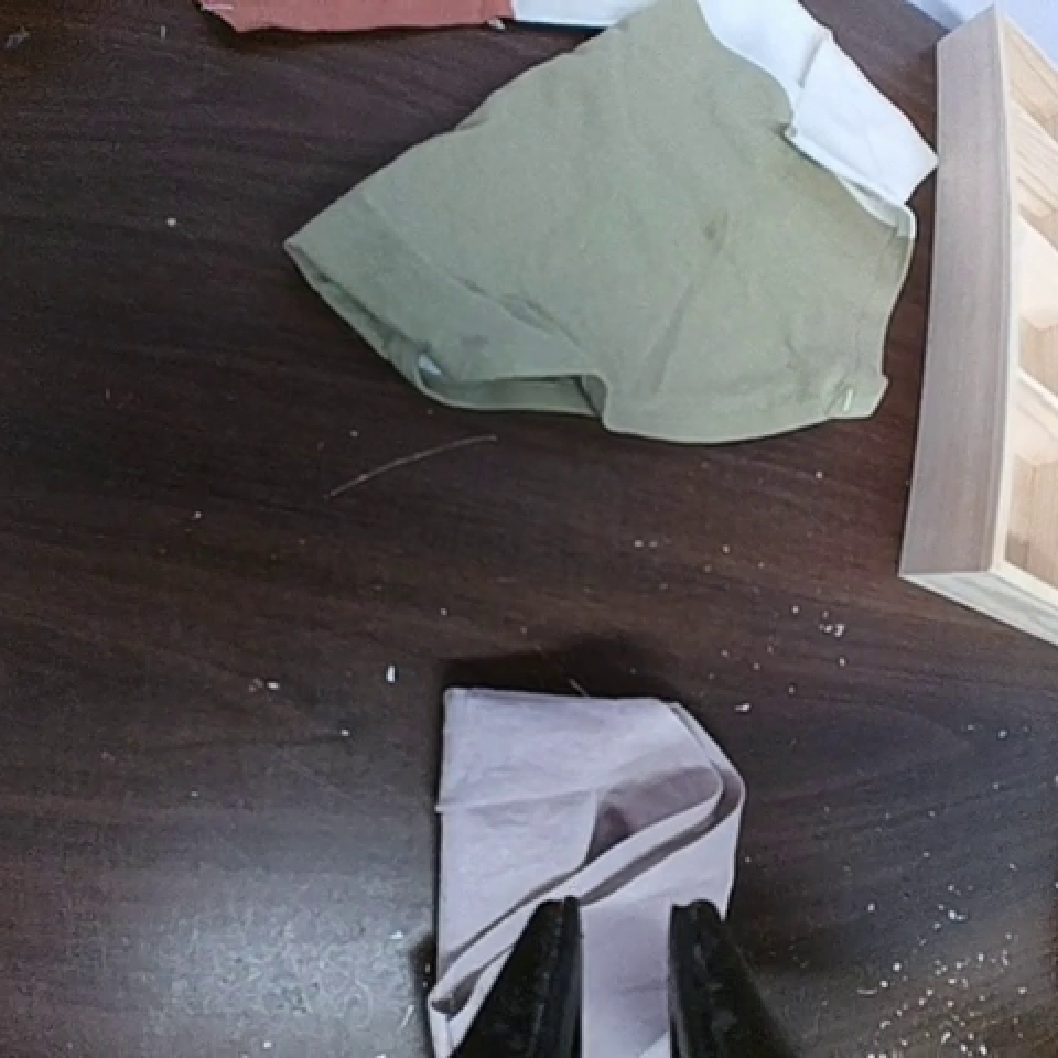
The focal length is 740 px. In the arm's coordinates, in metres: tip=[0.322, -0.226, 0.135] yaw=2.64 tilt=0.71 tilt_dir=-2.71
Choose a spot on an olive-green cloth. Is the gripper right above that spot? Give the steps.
Olive-green cloth: pixel (616, 247)
Spot straight below the gripper: (627, 929)
Gap right in the picture ≈ 0.055 m
Gap up in the picture ≈ 0.173 m
Picture right, in the arm's axes = (cos(yaw), sin(yaw)) = (cos(2.64), sin(2.64)) = (-0.877, 0.481)
Picture up, in the arm's axes = (-sin(yaw), cos(yaw)) = (-0.481, -0.877)
Move = gap right × picture right + gap up × picture up = 0.055 × (-0.877, 0.481) + 0.173 × (-0.481, -0.877) = (-0.131, -0.125) m
Target = tip + move = (0.322, -0.226) + (-0.131, -0.125) = (0.191, -0.351) m
Distance to move = √((-0.131)² + (-0.125)²) = 0.181 m
Lined up (within 0.02 m)? 0.181 ≥ 0.02, so no
